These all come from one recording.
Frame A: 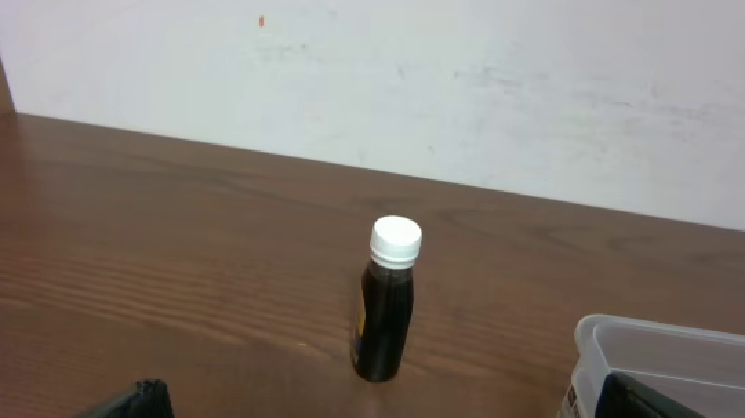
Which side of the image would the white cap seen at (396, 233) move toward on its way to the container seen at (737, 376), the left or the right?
right
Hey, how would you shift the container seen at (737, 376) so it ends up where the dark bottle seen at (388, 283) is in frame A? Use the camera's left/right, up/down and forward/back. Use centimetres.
left 19.4 / up 5.1 / forward 2.3
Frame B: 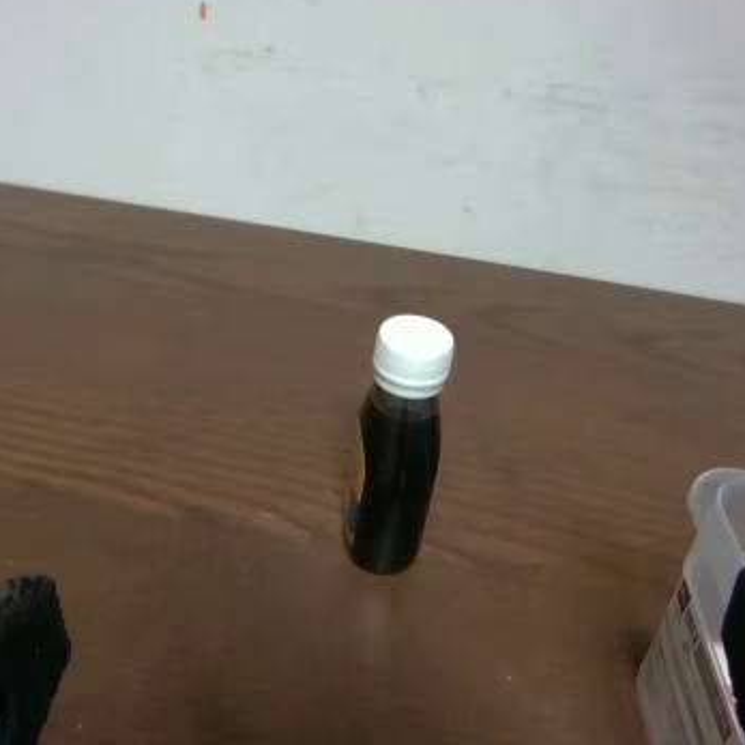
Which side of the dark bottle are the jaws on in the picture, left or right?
left
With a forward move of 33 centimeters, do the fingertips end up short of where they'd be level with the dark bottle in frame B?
No.
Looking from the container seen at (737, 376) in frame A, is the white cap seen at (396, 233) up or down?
up
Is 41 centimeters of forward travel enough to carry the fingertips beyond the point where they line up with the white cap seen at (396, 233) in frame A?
Yes.
